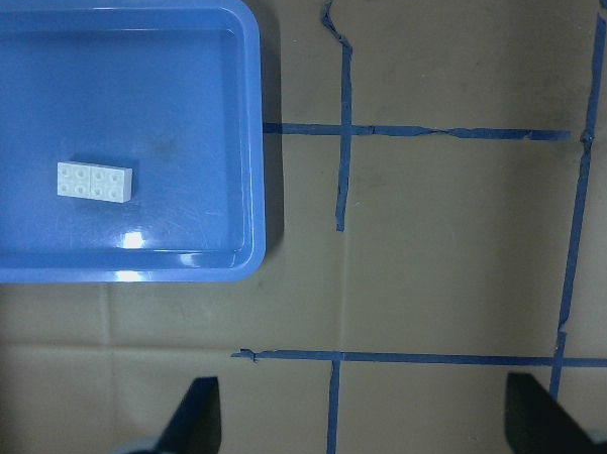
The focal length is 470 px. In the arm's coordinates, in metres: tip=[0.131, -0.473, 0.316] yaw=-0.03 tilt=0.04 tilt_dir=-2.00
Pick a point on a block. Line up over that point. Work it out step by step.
Block: at (88, 181)
Spot straight below the gripper: (342, 232)
Error right in the picture: about -0.245 m
Error up in the picture: about 0.059 m
Picture right, in the arm's axes = (cos(yaw), sin(yaw)) = (cos(-0.03), sin(-0.03)) = (1.000, -0.030)
Picture up, in the arm's axes = (-sin(yaw), cos(yaw)) = (0.030, 1.000)
Move = error right * picture right + error up * picture up = -0.245 * (1.000, -0.030) + 0.059 * (0.030, 1.000) = (-0.243, 0.066) m
Target = tip + move = (0.131, -0.473) + (-0.243, 0.066) = (-0.112, -0.407) m
Distance to move = sqrt((-0.243)^2 + 0.066^2) = 0.252 m
Lined up before moving (within 0.02 m)? 0.252 >= 0.02, so no
